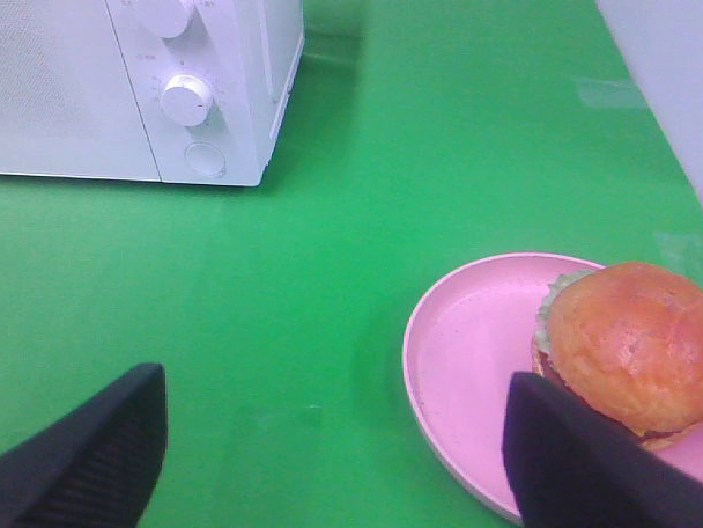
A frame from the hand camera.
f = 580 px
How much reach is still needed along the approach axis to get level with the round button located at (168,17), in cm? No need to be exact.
It's 33 centimetres.
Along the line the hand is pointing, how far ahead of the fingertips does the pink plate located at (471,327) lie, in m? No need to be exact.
Roughly 0.27 metres ahead of the tips.
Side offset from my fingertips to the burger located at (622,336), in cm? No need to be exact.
Should be 16 centimetres right.
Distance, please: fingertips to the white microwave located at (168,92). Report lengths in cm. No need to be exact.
Distance is 38 centimetres.
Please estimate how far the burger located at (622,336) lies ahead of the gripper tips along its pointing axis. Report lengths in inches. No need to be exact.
7 inches.
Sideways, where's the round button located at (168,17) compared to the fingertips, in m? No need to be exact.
Approximately 0.11 metres left.
